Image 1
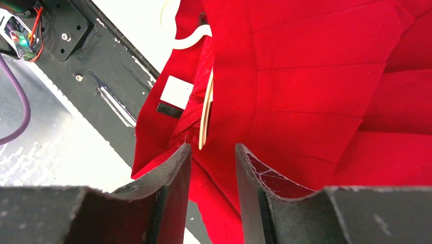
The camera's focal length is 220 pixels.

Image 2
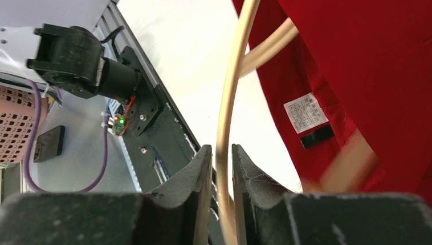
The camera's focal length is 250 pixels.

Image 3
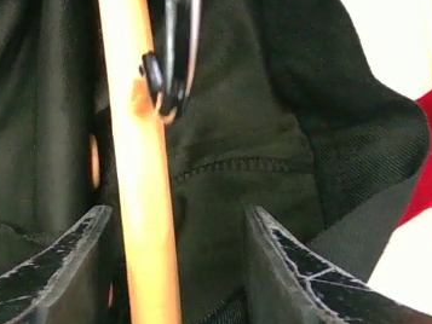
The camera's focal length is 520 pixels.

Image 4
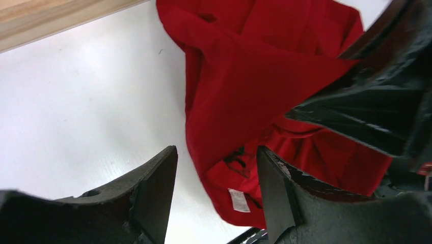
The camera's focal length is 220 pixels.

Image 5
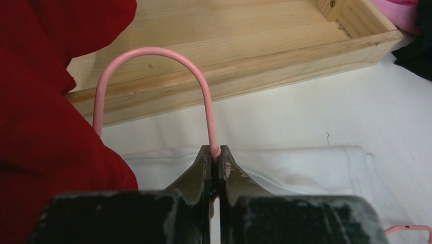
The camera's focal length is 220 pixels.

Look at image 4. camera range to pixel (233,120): 14cm
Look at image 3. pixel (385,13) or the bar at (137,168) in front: The bar at (137,168)
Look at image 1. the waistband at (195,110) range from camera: 25cm
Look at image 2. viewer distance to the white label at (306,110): 22cm
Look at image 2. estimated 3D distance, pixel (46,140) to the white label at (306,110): 69cm
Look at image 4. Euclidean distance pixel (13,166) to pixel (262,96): 34cm
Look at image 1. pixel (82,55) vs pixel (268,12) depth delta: 9cm
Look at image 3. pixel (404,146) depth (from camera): 18cm
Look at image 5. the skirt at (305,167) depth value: 24cm
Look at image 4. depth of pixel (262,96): 13cm
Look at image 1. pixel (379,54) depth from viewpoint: 19cm
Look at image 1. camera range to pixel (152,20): 27cm
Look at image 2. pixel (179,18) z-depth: 42cm
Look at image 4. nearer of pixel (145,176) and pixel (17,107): Pixel (145,176)
